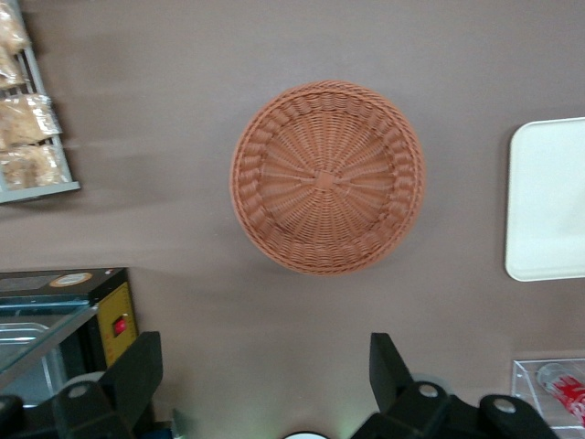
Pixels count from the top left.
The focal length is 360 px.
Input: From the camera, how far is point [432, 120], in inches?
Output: About 22.2 inches.
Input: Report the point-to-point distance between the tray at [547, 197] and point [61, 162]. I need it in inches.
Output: About 31.4 inches.
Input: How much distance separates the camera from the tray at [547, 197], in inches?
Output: About 22.9 inches.
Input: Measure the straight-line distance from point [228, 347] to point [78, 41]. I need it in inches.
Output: About 22.6 inches.
